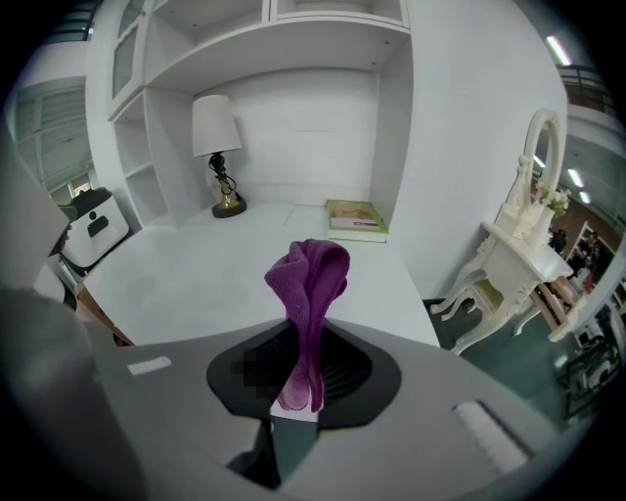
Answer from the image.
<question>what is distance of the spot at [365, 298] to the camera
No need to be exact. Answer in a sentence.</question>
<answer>The depth is 9 inches.</answer>
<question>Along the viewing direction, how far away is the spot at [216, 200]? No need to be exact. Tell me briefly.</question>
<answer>About 23 inches from the camera.</answer>
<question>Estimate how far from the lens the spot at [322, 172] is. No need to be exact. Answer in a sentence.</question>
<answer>I'd say 21 inches.</answer>
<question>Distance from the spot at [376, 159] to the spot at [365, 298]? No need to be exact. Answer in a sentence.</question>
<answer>It's about 18 inches.</answer>
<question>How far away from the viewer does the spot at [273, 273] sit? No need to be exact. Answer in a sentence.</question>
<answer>It's 4 inches away.</answer>
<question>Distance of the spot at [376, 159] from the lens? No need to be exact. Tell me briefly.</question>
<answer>Estimated at 17 inches.</answer>
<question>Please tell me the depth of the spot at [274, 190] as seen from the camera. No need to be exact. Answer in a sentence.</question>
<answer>It's 22 inches away.</answer>
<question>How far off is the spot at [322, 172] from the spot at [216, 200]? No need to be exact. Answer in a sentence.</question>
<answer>I'd say 19 inches.</answer>
